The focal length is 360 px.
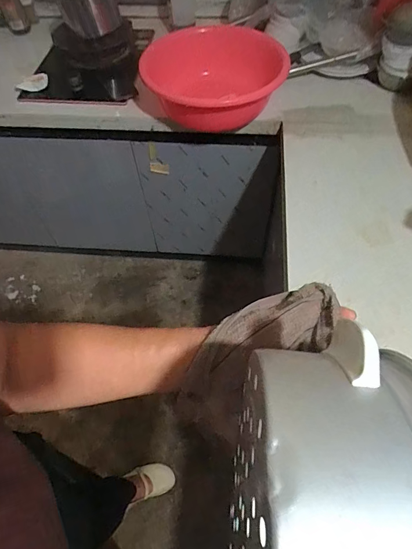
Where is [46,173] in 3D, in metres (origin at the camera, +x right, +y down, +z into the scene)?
(-0.539, -0.341, 1.211)

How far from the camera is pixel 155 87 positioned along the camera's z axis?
0.88 meters

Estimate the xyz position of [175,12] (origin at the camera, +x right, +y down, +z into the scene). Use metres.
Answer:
(-0.092, -0.791, 1.081)

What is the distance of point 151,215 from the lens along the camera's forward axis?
1.35m

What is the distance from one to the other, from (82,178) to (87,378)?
1.03m

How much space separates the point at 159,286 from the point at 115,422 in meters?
0.55

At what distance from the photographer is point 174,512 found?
3.651 feet

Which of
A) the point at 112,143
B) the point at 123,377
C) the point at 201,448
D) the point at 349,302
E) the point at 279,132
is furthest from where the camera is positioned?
the point at 201,448

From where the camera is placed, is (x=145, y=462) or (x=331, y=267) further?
(x=145, y=462)

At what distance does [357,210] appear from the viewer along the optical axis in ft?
2.50

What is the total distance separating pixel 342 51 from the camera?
3.187 ft

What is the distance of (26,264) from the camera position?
1.58 m

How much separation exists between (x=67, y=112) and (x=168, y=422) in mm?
1032

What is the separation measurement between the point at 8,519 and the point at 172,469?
1.05 meters

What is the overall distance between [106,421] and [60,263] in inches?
27.75

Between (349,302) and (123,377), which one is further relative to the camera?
(349,302)

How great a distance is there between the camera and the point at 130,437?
1257 mm

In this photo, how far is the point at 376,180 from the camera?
0.81 metres

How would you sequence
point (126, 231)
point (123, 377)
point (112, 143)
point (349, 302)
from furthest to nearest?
point (126, 231) → point (112, 143) → point (349, 302) → point (123, 377)

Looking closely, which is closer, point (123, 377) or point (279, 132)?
point (123, 377)

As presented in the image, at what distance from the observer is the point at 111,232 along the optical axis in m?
1.47

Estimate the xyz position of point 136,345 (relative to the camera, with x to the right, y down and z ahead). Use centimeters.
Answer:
(-7.0, 7.0, 35.7)

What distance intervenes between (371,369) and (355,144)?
0.82 meters
